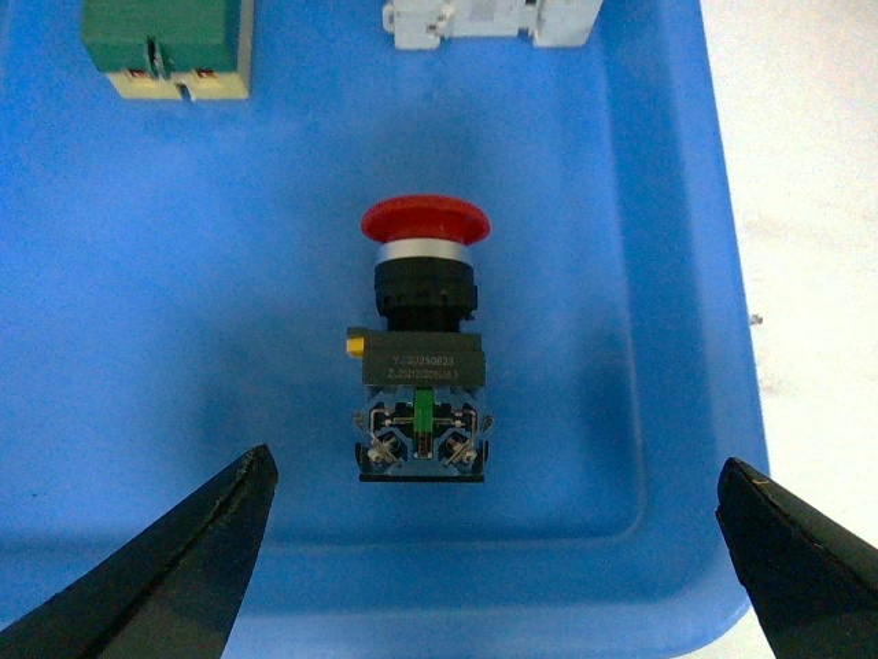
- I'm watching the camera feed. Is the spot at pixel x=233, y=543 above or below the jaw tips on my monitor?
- In the frame, the spot at pixel x=233, y=543 is below the jaw tips.
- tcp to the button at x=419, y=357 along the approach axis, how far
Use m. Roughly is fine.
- Something like 0.04 m.
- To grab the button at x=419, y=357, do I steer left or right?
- The answer is left.
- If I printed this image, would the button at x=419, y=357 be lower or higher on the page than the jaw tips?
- In the image, the button at x=419, y=357 appears higher than the jaw tips.
